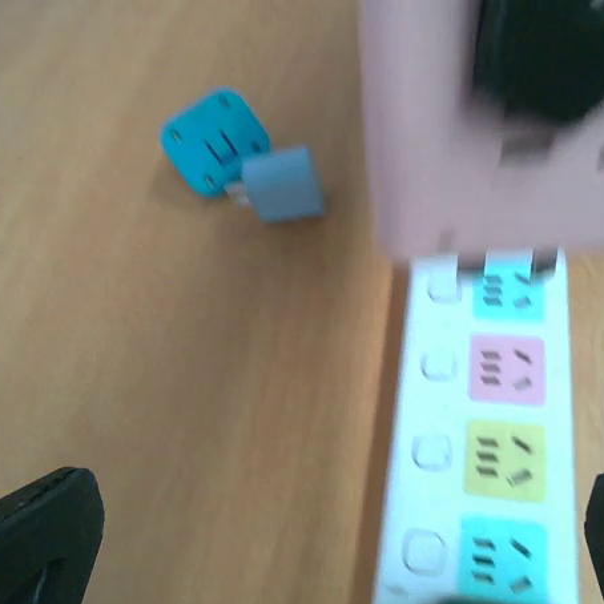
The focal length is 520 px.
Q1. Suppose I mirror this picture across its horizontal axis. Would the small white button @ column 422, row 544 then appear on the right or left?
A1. Right

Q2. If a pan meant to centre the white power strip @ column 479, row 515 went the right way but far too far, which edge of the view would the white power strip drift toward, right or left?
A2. Left

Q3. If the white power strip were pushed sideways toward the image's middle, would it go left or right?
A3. Left

